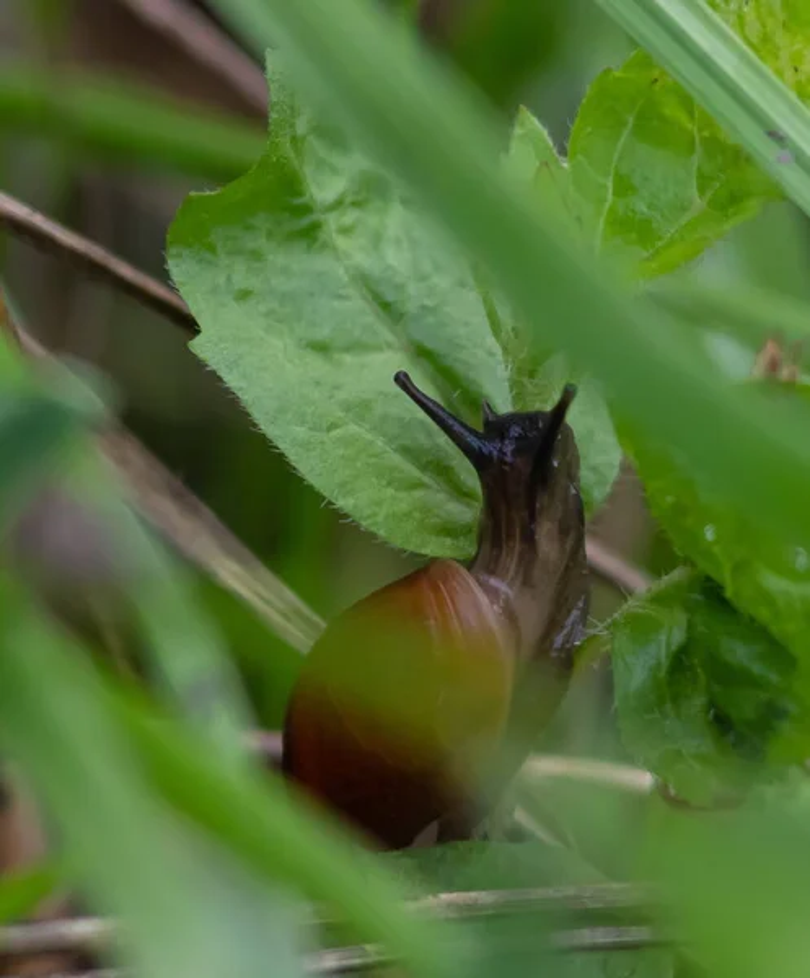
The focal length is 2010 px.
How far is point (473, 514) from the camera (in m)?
0.135
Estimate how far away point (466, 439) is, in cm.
13.0
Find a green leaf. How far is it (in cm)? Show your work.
Position in the image: (343, 328)
Edge pixels: (274, 77), (460, 553)
Apparent size = sqrt((460 - 274)**2 + (553 - 77)**2) = 511 px
Actual size ~ 3.3 cm
Distance = focal length * actual size / apparent size = 2010 * 3.3 / 511 = 13.0 cm
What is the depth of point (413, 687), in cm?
12.3
